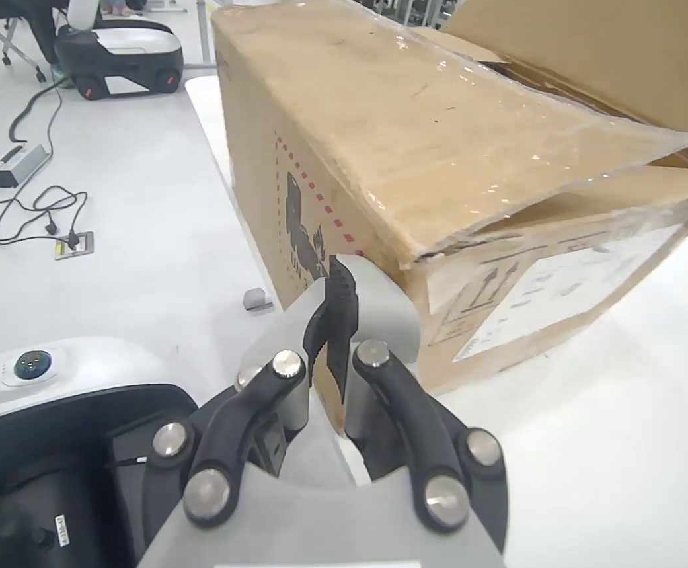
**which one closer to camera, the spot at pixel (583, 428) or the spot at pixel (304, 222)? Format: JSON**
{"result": "spot at pixel (304, 222)"}

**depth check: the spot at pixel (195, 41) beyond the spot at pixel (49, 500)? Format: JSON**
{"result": true}

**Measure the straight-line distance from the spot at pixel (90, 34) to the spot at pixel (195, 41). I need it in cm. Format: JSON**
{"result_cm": 129.4}

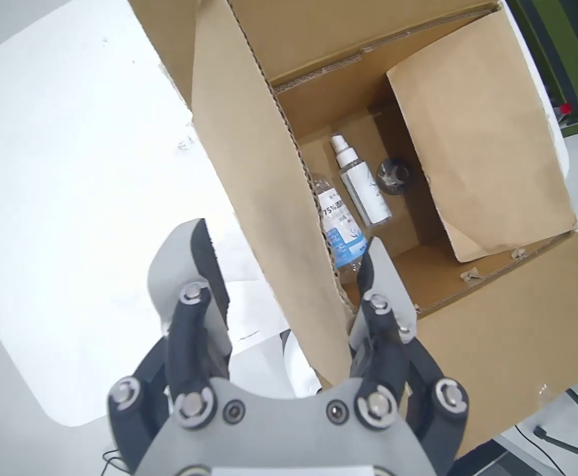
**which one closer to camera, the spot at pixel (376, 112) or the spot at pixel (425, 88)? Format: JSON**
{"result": "spot at pixel (425, 88)"}

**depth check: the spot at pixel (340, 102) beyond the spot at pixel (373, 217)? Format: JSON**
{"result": false}

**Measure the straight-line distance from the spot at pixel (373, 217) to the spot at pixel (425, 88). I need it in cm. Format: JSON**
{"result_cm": 15.3}

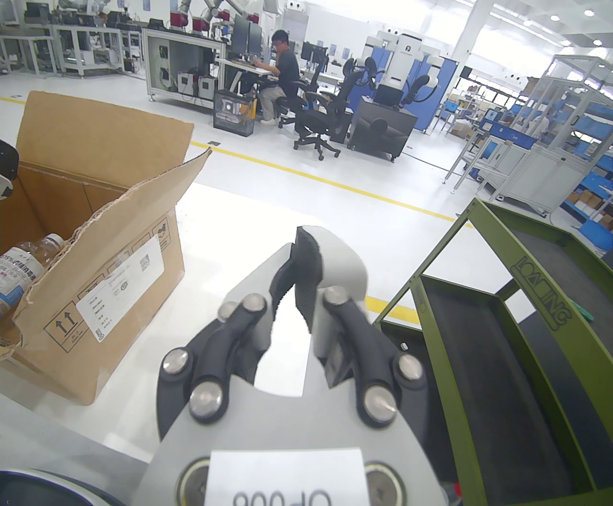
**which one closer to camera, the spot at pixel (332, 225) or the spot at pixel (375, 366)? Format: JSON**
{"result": "spot at pixel (375, 366)"}

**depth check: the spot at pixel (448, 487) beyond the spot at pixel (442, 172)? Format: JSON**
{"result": false}

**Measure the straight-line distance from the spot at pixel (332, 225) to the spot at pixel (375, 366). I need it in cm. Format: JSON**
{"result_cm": 179.3}

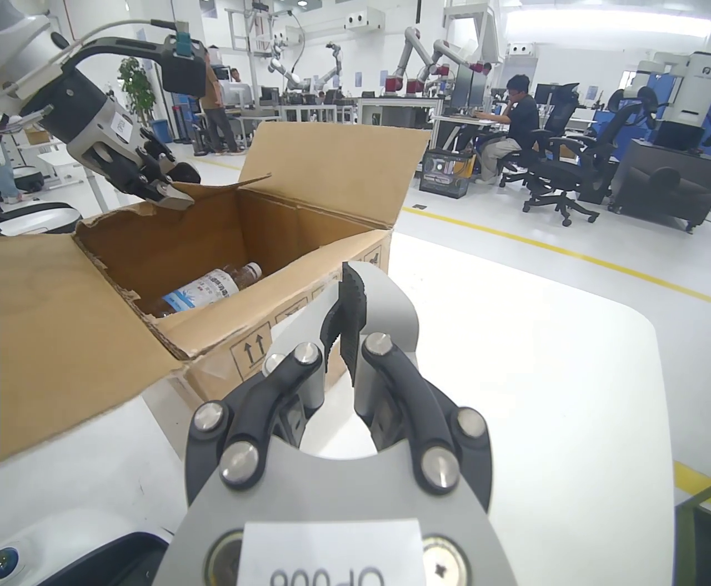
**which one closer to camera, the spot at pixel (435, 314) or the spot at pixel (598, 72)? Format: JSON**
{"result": "spot at pixel (435, 314)"}

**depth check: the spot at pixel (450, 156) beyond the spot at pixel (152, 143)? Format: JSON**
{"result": true}

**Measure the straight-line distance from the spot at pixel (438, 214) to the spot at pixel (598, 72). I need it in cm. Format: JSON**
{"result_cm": 460.6}

